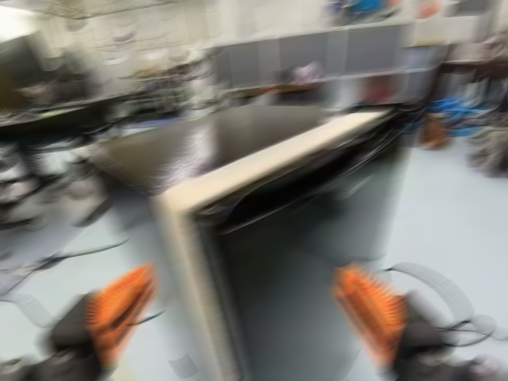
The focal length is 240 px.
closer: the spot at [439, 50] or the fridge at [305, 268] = fridge at [305, 268]
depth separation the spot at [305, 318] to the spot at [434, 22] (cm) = 285
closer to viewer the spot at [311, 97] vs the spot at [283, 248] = spot at [283, 248]
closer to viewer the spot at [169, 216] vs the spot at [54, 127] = spot at [169, 216]
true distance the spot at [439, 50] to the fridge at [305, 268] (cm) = 424
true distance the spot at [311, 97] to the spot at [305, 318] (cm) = 321
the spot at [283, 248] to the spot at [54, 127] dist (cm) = 151
